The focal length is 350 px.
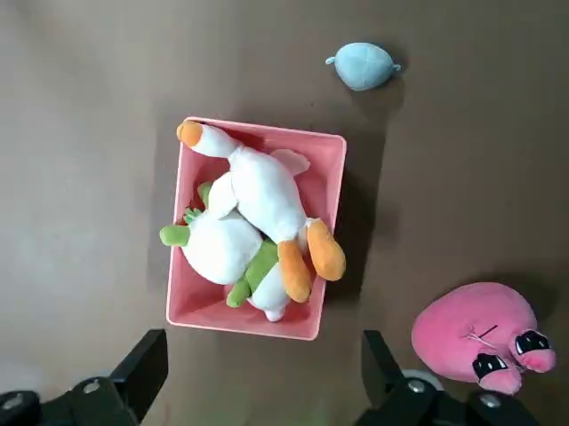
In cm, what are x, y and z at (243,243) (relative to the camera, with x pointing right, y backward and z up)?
(-6.4, -51.8, -4.4)

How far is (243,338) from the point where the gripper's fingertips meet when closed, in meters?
0.527

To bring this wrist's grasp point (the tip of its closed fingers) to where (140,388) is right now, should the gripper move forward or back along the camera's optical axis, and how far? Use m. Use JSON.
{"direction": "back", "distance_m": 0.041}

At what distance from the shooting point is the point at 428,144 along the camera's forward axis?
0.597 metres

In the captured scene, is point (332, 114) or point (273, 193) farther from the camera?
point (332, 114)

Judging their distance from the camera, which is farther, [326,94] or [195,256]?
[326,94]

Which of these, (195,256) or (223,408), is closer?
(195,256)

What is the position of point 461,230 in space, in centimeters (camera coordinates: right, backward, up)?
(31.7, -61.7, -2.8)

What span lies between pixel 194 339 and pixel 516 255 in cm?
61.6

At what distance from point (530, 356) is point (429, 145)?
1.147ft

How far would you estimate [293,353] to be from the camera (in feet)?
2.130

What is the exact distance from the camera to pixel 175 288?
1.788 feet

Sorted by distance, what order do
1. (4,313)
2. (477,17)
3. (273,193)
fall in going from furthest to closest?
(4,313) > (477,17) > (273,193)

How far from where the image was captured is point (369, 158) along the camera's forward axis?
0.600 m

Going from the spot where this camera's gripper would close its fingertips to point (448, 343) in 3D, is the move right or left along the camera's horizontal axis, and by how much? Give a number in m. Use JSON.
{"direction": "right", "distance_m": 0.264}

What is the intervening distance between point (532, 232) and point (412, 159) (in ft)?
0.850

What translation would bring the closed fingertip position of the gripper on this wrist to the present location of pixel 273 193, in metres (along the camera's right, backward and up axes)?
(-0.009, -0.348, 0.085)

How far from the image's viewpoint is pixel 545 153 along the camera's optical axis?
1.961ft

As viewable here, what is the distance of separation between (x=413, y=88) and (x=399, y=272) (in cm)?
32.6

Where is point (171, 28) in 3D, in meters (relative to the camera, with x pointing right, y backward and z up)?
(-0.192, -0.573, 0.312)

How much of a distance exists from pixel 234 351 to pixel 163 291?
0.175m

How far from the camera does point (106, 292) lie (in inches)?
24.99

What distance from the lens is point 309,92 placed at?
58.6cm

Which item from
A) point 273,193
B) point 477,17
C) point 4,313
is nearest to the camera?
point 273,193

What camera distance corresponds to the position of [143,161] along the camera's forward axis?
0.603m

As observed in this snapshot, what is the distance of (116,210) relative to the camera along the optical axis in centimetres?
61.5

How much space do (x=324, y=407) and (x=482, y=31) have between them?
2.406 feet
